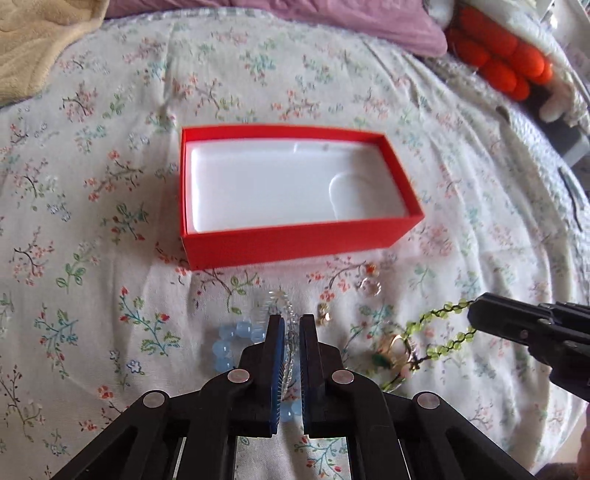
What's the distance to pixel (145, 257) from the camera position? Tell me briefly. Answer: Relative to the camera, pixel (145, 257) sits at a depth of 7.1 in.
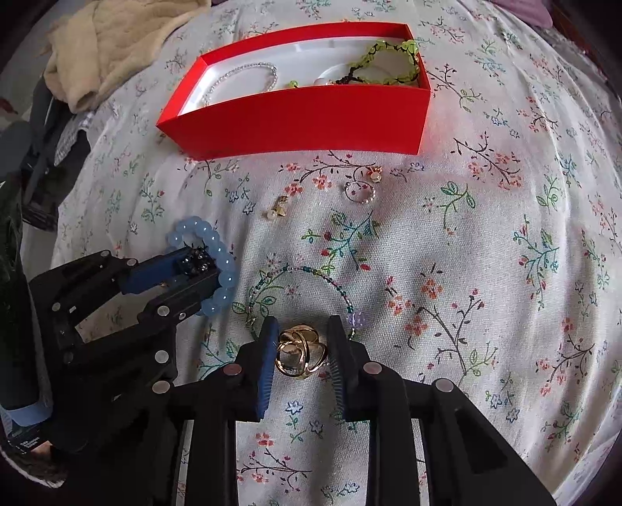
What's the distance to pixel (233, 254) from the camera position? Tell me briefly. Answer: Relative to the camera, pixel (233, 254) sits at a depth of 5.8 in.
